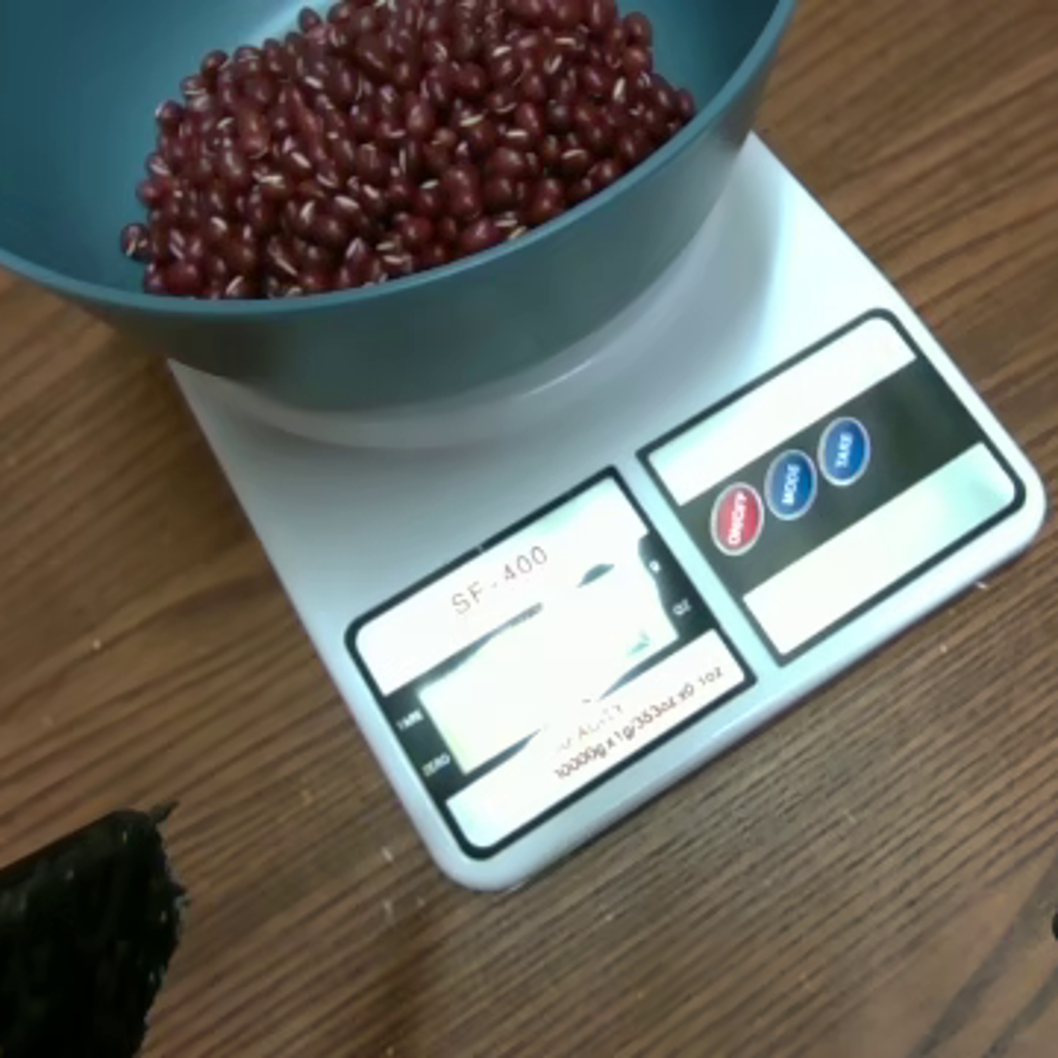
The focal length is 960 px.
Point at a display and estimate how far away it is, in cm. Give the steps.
Location: (542, 659)
Opposite edges: (405, 749), (680, 574)
Span in the image = sqrt((680 - 405)**2 + (749 - 574)**2) = 326 px
True span ~ 6.7 cm
Distance = focal length * true span / span in the image = 960 * 6.7 / 326 = 19.7 cm
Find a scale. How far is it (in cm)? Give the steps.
Location: (595, 553)
Opposite edges: (316, 644), (909, 309)
Span in the image = sqrt((909 - 316)**2 + (644 - 309)**2) = 681 px
True span ~ 15.2 cm
Distance = focal length * true span / span in the image = 960 * 15.2 / 681 = 21.4 cm
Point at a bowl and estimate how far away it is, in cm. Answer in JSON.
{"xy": [7, 89], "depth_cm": 18.7}
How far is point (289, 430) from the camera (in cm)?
21.7
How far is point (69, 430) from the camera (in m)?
0.245
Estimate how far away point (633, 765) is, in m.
0.192
